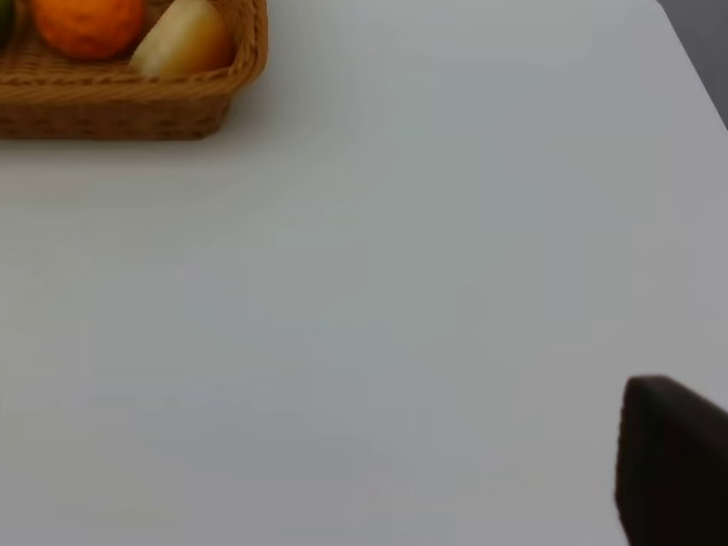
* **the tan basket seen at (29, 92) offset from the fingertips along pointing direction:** 36.6 centimetres
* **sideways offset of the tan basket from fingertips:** left: 13.8 centimetres
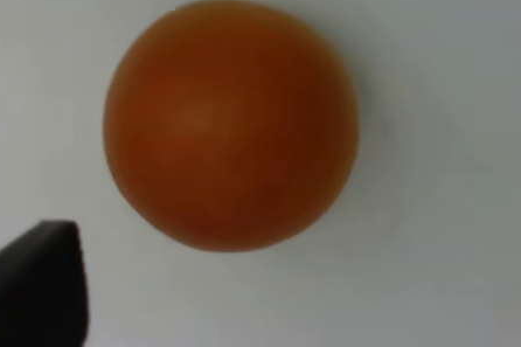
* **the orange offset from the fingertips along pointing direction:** 3.8 centimetres
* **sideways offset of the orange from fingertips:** left: 2.4 centimetres
